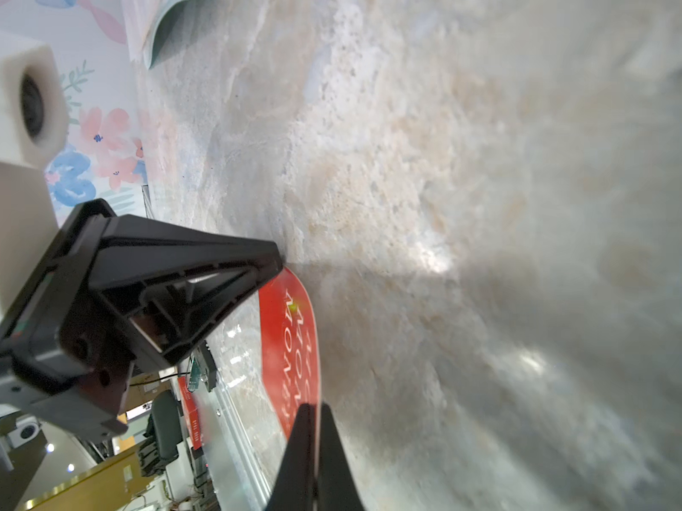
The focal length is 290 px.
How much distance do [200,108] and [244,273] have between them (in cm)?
13.3

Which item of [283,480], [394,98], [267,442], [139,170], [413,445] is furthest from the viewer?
[139,170]

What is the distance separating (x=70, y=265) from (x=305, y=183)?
0.10m

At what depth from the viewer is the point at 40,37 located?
1.179 feet

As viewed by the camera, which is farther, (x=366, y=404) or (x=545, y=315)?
(x=366, y=404)

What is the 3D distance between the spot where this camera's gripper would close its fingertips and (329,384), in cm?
5.7

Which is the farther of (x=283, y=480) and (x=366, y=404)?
(x=366, y=404)

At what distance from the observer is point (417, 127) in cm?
8.1

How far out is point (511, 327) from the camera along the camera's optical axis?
0.07 m

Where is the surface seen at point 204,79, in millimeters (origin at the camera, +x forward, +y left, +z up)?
(187, 92, 111)

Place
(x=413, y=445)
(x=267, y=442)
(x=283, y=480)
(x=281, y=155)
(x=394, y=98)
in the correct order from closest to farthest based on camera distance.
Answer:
(x=283, y=480) < (x=394, y=98) < (x=413, y=445) < (x=281, y=155) < (x=267, y=442)

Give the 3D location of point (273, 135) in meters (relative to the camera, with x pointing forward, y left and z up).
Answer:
(0.138, 0.034, 0.055)

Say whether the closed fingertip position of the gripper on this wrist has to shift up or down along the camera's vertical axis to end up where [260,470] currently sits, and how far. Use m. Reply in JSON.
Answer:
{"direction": "down", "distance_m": 0.166}

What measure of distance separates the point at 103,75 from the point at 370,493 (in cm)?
60.8

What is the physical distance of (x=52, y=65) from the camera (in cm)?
9.0

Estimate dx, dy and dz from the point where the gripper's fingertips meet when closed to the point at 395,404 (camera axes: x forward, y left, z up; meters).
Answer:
(0.020, -0.028, -0.004)

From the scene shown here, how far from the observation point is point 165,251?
0.12 m

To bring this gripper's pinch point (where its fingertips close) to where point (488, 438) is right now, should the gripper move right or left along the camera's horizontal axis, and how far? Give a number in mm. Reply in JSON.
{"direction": "right", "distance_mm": 49}

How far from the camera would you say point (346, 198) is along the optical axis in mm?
110

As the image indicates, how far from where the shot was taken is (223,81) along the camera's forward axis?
0.546 feet

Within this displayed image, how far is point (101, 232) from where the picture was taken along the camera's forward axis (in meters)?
0.12

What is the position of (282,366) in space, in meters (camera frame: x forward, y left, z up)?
(0.176, 0.037, -0.064)

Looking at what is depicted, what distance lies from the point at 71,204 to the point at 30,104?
1.914 feet

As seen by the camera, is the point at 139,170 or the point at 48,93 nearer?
the point at 48,93

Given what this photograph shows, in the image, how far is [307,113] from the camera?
11.6 cm

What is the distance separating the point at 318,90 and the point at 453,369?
10.2 centimetres

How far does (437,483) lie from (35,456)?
1.07m
